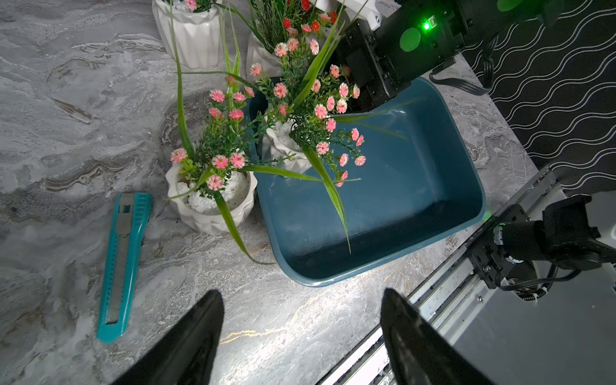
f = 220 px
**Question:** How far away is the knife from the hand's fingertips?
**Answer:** Roughly 23.6cm.

